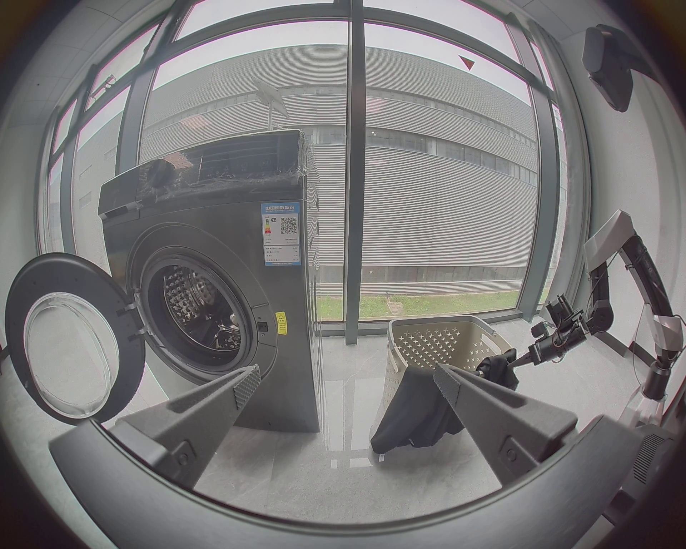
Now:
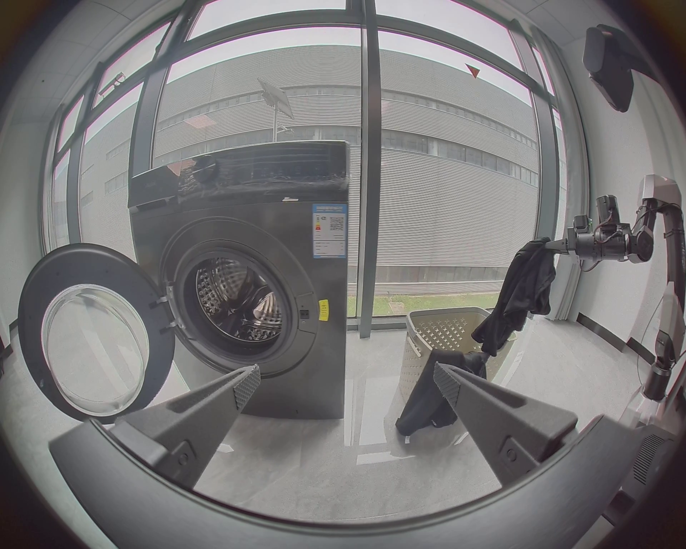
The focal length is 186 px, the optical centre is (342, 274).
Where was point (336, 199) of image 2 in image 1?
[287, 197]
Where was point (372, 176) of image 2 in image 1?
[356, 174]
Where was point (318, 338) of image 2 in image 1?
[279, 352]
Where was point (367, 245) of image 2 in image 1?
[350, 245]
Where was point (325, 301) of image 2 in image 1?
[282, 314]
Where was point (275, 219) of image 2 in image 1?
[223, 223]
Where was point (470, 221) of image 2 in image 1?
[465, 220]
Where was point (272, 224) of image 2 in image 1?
[221, 229]
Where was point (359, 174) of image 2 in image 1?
[344, 173]
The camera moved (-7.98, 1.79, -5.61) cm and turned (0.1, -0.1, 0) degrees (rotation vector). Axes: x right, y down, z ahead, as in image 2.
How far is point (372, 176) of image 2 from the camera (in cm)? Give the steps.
In image 1: (356, 174)
Lens distortion: too large to triangulate
Estimated depth ≈ 80.4 cm
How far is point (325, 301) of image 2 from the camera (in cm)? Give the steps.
In image 1: (282, 314)
Lens distortion: small
With the camera's turn undone = (282, 314) rotated by (-0.1, 0.1, 0) degrees = (282, 314)
Parallax in x = 282 − 325 = -43 px
Pixels from centre = 282 − 342 = -60 px
Depth = (focal length × move right − pixels from centre × move ahead) ÷ parallax = (186 × (-7.98) − (-60) × (-5.61)) ÷ (-43) = (-1484.28 − 336.6) ÷ (-43) = -1820.88 ÷ (-43) = 42.3 cm
